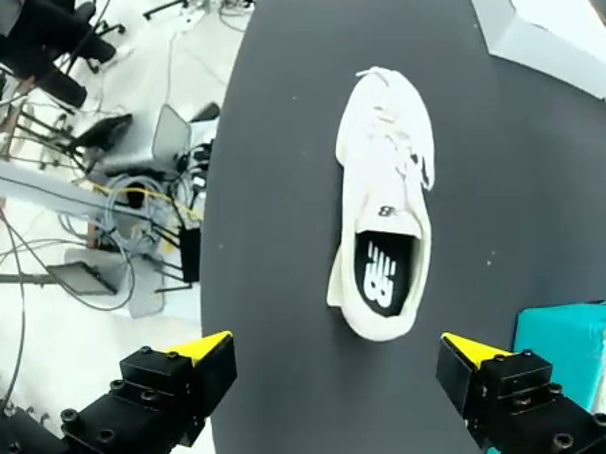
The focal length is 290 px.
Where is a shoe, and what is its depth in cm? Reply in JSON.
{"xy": [385, 145], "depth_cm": 24.4}
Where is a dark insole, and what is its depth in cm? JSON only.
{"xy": [382, 253], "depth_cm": 28.5}
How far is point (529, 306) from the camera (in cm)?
31.1
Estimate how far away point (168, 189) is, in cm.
96.4
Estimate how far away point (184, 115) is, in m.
1.142
